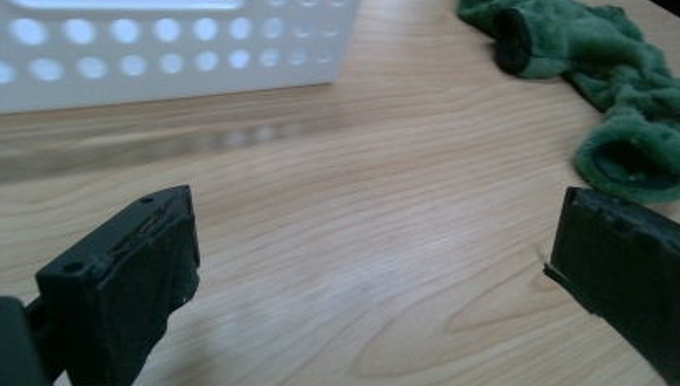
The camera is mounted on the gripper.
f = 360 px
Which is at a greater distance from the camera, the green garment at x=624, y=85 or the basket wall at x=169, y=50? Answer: The green garment
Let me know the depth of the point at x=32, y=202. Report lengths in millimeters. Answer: 128 millimeters
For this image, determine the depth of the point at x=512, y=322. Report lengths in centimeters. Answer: 14.3 centimeters
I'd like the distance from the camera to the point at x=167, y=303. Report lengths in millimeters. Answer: 74 millimeters
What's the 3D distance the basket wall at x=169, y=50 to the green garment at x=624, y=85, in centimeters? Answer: 29.5 centimeters
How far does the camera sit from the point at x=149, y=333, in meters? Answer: 0.068 meters
